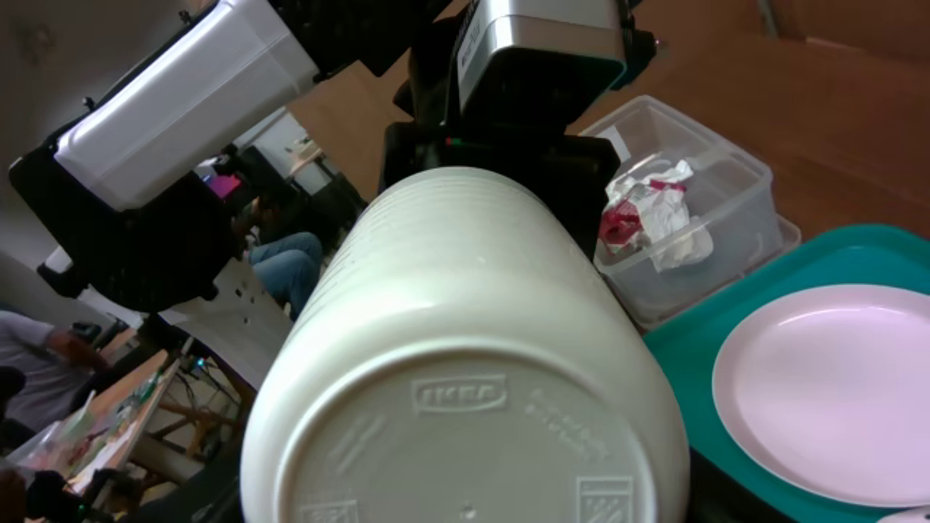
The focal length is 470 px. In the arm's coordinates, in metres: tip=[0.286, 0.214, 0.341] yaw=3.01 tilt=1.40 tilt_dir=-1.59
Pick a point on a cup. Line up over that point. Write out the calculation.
Cup: at (465, 369)
Spot straight below the gripper: (459, 432)
Offset right in the picture ≈ 0.016 m
Offset up in the picture ≈ -0.009 m, ignoring height (the point only appears above the landing spot because of the viewpoint)
Picture right, in the arm's axes = (cos(yaw), sin(yaw)) = (cos(3.01), sin(3.01)) = (-0.991, 0.131)
Picture up, in the arm's axes = (-sin(yaw), cos(yaw)) = (-0.131, -0.991)
Move = offset right · picture right + offset up · picture up = 0.016 · (-0.991, 0.131) + (-0.009) · (-0.131, -0.991) = (-0.015, 0.011) m
Goal = tip + move = (0.286, 0.214) + (-0.015, 0.011) = (0.271, 0.225) m
Distance to move = √((-0.015)² + 0.011²) = 0.019 m
Already lined up (within 0.02 m)? 0.019 < 0.02, so yes
